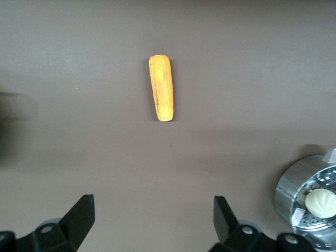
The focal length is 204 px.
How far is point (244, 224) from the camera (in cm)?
11.0
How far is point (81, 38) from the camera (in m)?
0.48
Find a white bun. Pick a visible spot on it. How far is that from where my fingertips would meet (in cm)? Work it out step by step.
Where the fingertips would meet: pixel (156, 200), depth: about 16.4 cm
White bun: pixel (309, 202), depth: about 56.3 cm
Ahead = object depth - fingertip depth = 56.3 - 16.4 = 39.9 cm
Right of the fingertips: about 40.4 cm
Down from the fingertips: about 15.2 cm
Total distance = sqrt(ahead^2 + right^2 + down^2) = sqrt(39.9^2 + 40.4^2 + 15.2^2) = 58.8 cm
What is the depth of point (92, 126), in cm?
52.4
